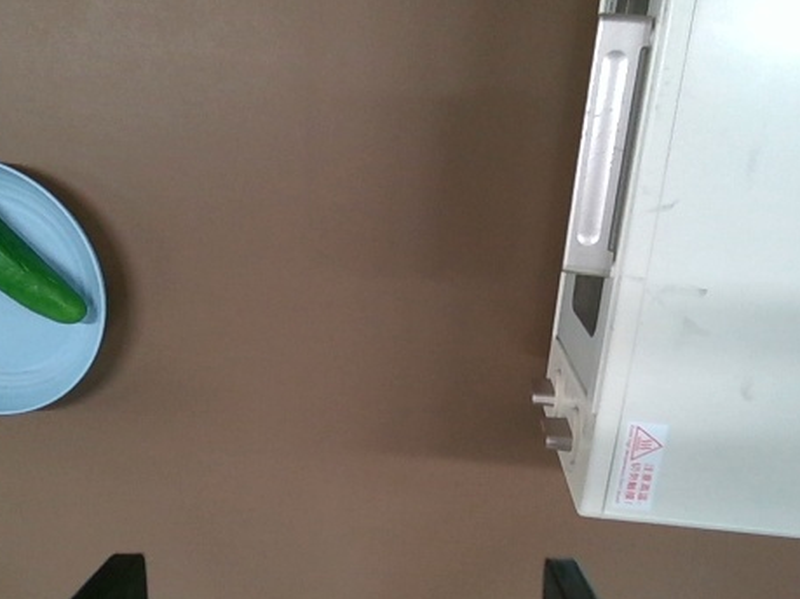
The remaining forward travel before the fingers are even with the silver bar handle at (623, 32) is 0.20 m.
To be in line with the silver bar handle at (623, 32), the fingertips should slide 0.12 m right.
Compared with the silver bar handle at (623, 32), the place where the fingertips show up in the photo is lower.
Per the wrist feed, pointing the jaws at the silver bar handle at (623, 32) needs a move up.
